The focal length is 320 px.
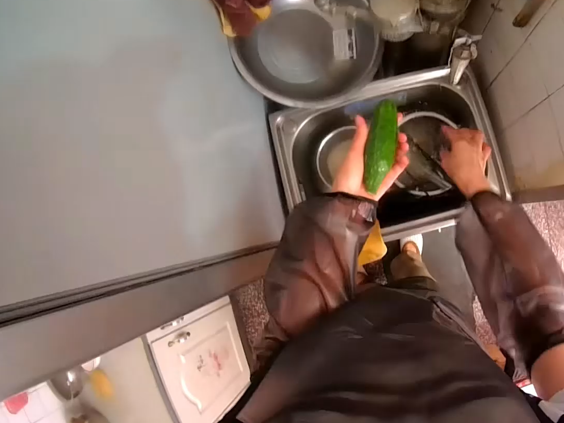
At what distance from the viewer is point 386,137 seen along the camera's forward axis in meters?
0.401

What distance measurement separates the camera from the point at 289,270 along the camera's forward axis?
400mm

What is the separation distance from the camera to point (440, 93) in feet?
2.039

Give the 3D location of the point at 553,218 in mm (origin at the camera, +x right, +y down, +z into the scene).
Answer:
(1182, 22, 1036)

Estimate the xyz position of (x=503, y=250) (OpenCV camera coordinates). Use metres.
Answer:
(0.274, 0.049, 0.328)

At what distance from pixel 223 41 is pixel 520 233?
61.2 centimetres

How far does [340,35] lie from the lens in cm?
71.1

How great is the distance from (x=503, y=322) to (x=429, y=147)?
0.507 meters

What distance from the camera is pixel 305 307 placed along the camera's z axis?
0.383 meters

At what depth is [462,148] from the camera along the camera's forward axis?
446 millimetres

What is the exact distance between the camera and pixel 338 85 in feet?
2.268

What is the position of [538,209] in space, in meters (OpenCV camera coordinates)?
(1.107, -0.017, 1.068)

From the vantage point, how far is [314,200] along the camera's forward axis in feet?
1.361

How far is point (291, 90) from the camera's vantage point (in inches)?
26.32

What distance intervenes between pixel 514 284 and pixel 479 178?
0.601ft
